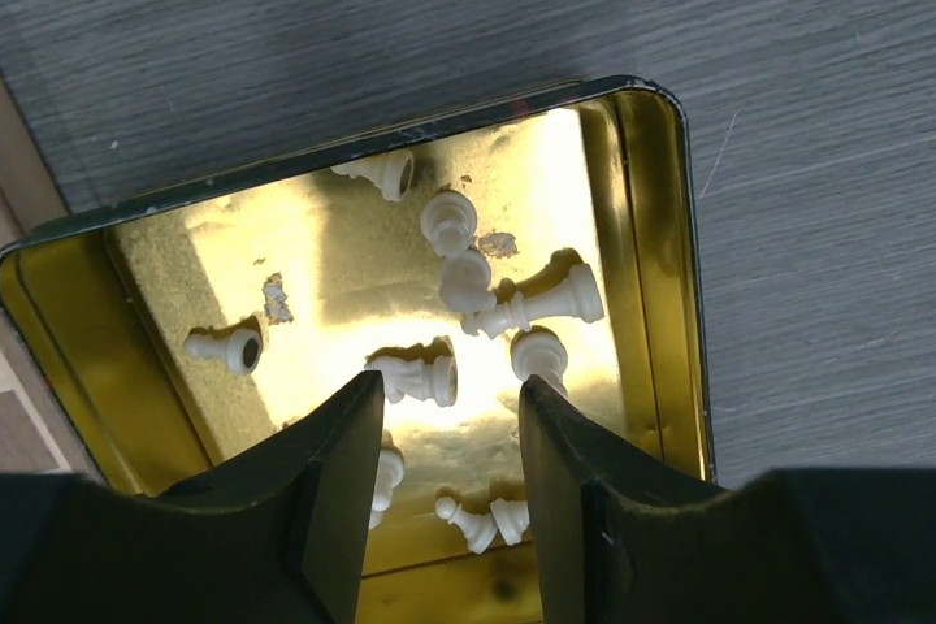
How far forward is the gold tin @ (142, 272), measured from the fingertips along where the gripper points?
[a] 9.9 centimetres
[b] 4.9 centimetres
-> b
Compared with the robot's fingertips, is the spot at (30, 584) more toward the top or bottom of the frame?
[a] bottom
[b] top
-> a
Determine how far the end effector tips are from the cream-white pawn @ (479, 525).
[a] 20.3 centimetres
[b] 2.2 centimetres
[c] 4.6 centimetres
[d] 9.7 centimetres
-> d
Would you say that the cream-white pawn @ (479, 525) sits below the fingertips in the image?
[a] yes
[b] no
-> a
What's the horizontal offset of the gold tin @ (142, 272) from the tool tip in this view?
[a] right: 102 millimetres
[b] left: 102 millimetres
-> b
